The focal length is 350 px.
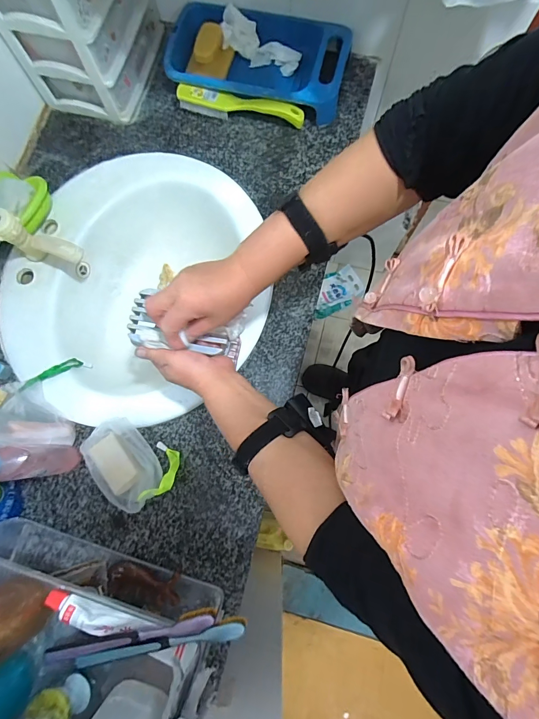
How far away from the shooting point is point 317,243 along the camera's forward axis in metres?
0.37

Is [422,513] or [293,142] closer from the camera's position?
[422,513]

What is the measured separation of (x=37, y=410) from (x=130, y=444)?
15.4 centimetres

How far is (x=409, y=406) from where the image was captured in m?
0.21

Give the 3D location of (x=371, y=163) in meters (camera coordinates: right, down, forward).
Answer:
(0.089, -0.172, 0.317)

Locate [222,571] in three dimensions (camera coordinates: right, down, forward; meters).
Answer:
(-0.068, 0.305, 0.492)

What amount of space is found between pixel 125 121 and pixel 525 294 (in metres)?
0.78

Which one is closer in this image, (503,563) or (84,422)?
(503,563)

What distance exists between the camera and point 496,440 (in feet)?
0.49

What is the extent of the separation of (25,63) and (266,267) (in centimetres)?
63.4

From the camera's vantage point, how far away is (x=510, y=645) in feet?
0.41

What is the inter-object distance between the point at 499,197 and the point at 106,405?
54.5cm

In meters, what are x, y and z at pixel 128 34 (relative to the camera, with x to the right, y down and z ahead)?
(-0.248, -0.569, 0.639)

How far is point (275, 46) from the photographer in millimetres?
696

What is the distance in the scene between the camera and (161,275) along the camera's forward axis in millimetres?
710

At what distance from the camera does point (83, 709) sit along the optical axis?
33.7 cm

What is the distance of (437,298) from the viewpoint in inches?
8.36

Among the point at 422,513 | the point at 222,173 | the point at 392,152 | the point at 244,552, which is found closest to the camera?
the point at 422,513

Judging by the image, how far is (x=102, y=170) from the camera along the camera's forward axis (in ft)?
2.17

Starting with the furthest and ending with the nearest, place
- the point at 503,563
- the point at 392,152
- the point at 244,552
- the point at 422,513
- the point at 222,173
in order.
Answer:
1. the point at 222,173
2. the point at 244,552
3. the point at 392,152
4. the point at 422,513
5. the point at 503,563

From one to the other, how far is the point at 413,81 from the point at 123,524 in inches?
38.84

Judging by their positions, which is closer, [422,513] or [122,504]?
[422,513]

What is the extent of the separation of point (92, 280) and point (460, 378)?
66.6cm
